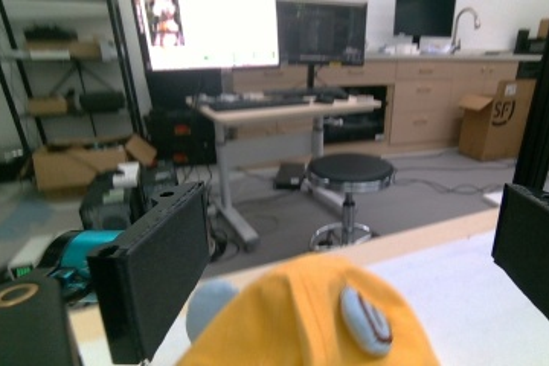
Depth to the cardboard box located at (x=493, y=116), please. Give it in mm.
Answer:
Maybe 2636mm.
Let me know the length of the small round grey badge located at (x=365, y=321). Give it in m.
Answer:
I'd say 0.041m.
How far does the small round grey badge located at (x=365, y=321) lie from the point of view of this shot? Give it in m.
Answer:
0.188m, roughly.
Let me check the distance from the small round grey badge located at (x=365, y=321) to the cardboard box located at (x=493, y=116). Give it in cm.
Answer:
Approximately 287.0cm.
